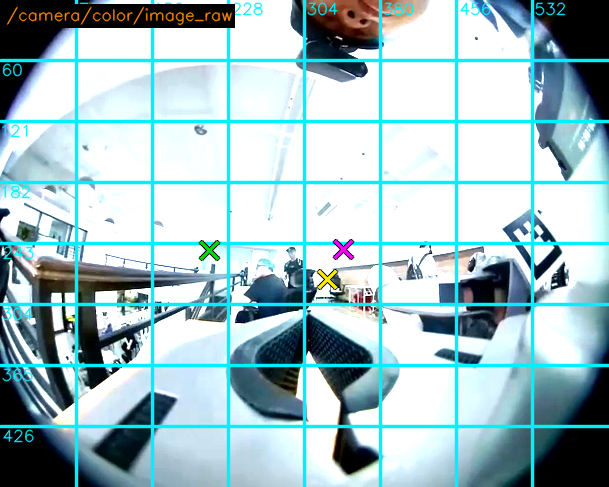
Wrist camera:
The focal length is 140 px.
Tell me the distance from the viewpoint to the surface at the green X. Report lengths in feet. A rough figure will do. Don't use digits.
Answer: eighteen feet
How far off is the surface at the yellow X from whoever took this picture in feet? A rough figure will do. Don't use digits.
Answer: twenty-one feet
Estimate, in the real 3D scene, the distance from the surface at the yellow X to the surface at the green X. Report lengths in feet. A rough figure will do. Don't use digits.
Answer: eighteen feet
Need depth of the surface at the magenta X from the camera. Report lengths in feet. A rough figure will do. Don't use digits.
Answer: eighteen feet
